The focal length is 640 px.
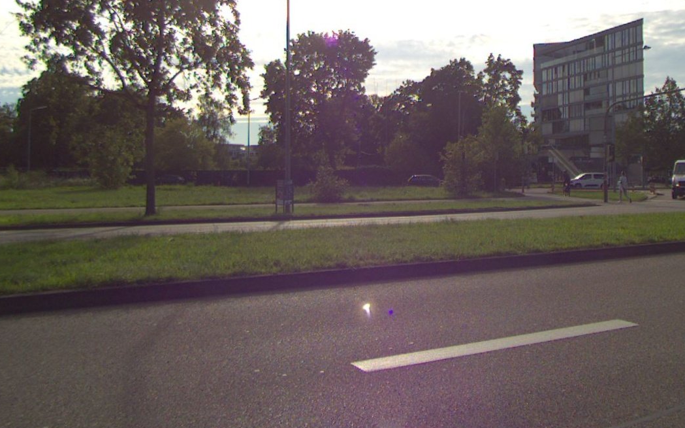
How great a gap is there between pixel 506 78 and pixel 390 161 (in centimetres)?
1738

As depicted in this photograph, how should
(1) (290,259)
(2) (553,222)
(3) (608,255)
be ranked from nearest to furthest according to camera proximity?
(1) (290,259), (3) (608,255), (2) (553,222)

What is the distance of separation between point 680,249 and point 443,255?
4.70m

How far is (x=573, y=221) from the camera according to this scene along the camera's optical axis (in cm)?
1314

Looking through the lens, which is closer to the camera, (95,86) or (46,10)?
(46,10)

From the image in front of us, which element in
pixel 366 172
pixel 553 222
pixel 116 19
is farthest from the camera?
pixel 366 172

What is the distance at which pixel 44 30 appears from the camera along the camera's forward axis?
21.1 meters

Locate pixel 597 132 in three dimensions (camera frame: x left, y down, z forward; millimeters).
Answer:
(-14540, -4469, 36111)

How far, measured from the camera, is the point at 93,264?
7654mm

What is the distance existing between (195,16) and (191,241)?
14.1 meters

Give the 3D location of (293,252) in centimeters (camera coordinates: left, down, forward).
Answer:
(65, 48, 862)

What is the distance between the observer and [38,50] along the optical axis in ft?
71.5

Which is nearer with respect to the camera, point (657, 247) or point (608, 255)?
point (608, 255)

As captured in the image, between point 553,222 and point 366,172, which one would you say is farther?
point 366,172

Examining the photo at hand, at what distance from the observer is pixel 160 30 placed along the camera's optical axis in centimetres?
2315

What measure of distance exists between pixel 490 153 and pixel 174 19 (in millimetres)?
25555

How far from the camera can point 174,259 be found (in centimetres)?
797

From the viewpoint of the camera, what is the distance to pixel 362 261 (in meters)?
8.34

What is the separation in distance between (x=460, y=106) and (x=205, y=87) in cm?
5666

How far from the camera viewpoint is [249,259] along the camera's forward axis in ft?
26.8

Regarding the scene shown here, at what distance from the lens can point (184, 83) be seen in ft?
74.1

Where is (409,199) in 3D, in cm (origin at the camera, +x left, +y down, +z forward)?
(-316, -66, 3046)

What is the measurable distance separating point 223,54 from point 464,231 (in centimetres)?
1417
